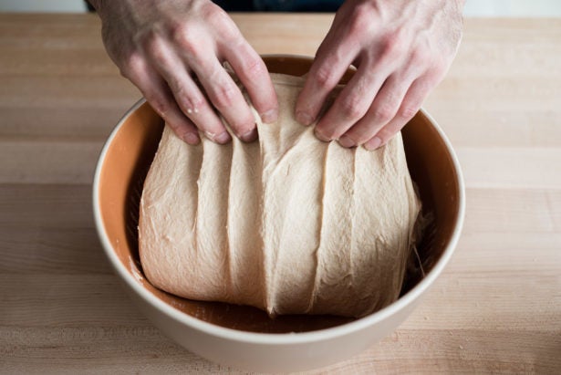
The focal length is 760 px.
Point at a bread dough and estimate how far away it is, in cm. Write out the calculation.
Location: (278, 220)
Opposite edges: (141, 212), (412, 225)
Span in pixels = √((412 - 141)² + (225 - 212)²) = 271 px
Physical span ≈ 20.5 cm
Depth = focal length × physical span / span in pixels = 760 × 20.5 / 271 = 57.5 cm
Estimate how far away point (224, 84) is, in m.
0.558
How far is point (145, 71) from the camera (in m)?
0.574
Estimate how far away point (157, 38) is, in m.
0.557
